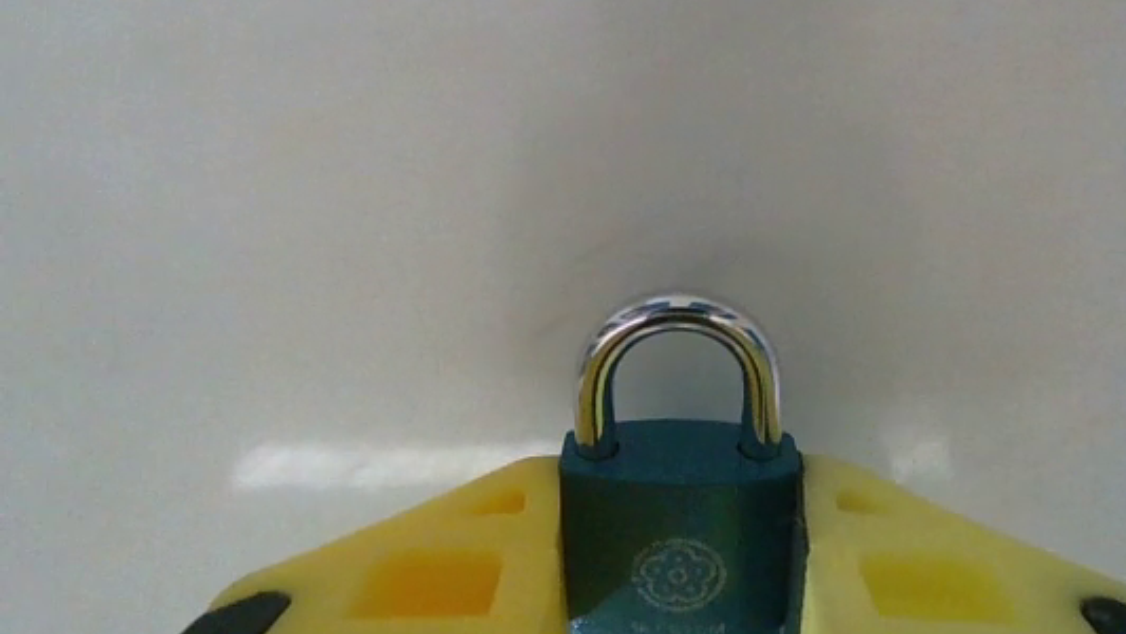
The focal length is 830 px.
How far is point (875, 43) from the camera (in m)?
0.091
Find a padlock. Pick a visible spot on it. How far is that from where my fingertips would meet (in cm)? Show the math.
Where the fingertips would meet: pixel (683, 506), depth ≈ 9.4 cm
Padlock: pixel (679, 506), depth ≈ 8.3 cm
Ahead = object depth - fingertip depth = 8.3 - 9.4 = -1.1 cm
Right of the fingertips ≈ -0.1 cm
Down from the fingertips ≈ -0.4 cm
Straight-line distance = √(ahead² + right² + down²) = √((-1.1)² + (-0.1)² + (-0.4)²) = 1.2 cm
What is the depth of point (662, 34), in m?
0.092
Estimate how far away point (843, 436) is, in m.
0.107
